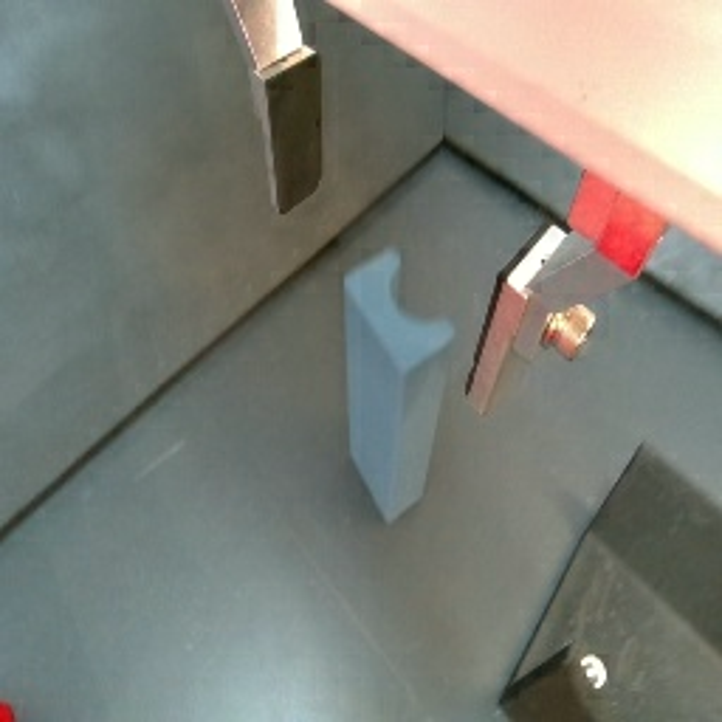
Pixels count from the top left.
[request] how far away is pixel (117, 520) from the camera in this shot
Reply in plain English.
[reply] Close to 23 centimeters.
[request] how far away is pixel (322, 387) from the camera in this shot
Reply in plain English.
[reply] Close to 26 centimeters.
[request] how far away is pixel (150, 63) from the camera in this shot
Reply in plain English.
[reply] Close to 24 centimeters.
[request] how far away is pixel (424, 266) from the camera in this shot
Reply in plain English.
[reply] Close to 31 centimeters.
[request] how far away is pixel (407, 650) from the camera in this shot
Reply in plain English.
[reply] Close to 20 centimeters.
